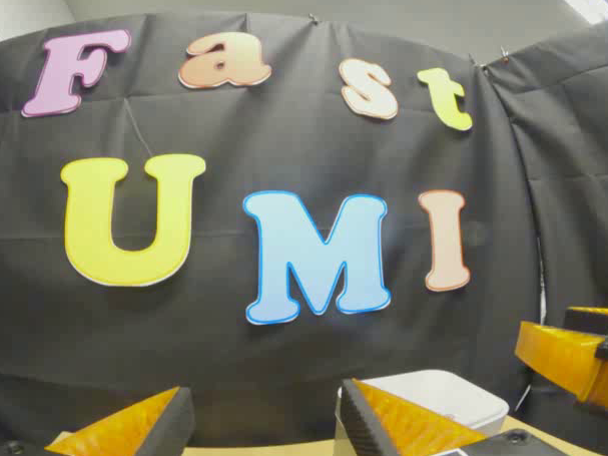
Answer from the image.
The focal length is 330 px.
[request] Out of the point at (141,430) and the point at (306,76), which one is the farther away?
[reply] point at (306,76)
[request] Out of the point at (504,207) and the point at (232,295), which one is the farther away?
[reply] point at (504,207)
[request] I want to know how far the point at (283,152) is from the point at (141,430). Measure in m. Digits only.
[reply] 0.601
